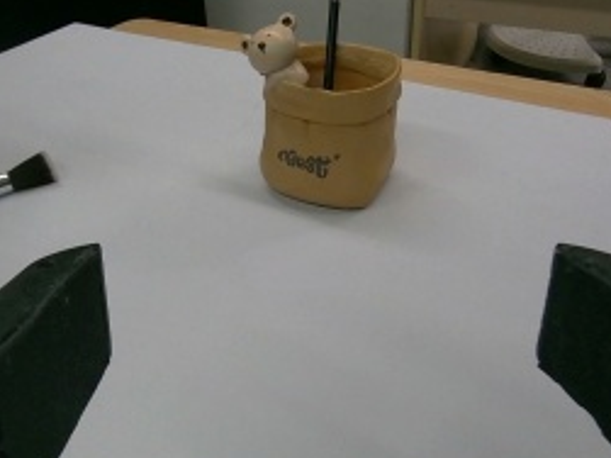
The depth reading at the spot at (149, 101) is 46 cm.
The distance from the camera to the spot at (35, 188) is 36 cm.
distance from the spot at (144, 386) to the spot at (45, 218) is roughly 16 cm
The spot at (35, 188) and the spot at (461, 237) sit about 28 cm from each other.
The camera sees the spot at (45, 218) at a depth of 33 cm.
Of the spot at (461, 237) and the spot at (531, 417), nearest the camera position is the spot at (531, 417).
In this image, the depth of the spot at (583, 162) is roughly 35 cm.
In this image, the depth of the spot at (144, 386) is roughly 23 cm.
